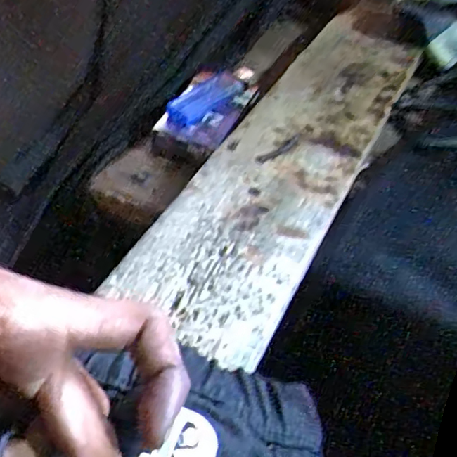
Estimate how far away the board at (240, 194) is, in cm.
39.2
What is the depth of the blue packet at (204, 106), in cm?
40.6
